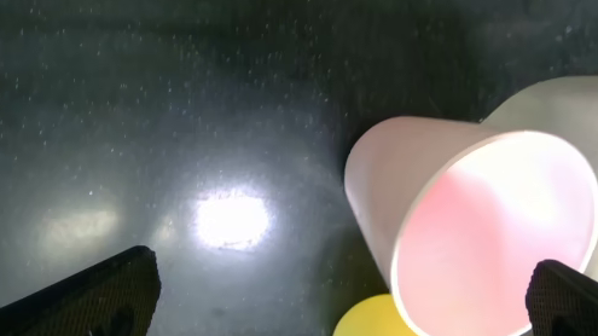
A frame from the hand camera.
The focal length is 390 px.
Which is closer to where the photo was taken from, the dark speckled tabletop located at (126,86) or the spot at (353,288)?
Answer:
the dark speckled tabletop located at (126,86)
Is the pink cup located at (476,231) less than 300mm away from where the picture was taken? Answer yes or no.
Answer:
yes
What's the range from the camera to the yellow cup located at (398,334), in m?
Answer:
roughly 0.176m
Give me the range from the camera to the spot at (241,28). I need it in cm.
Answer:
roughly 16.3cm
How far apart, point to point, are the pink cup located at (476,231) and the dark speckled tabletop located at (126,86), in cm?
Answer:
roughly 15.5cm
